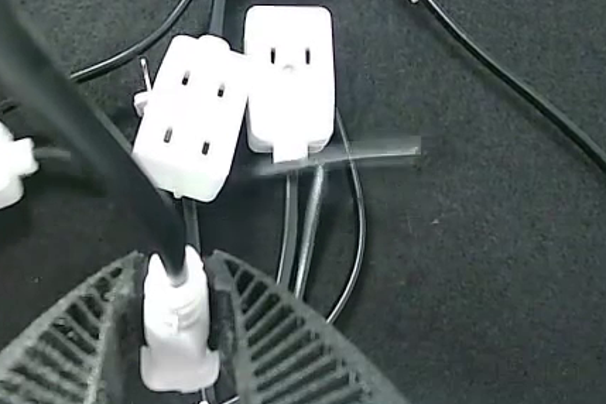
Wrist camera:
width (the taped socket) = 0.03 m
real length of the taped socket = 0.05 m
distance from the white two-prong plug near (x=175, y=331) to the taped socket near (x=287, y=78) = 0.12 m
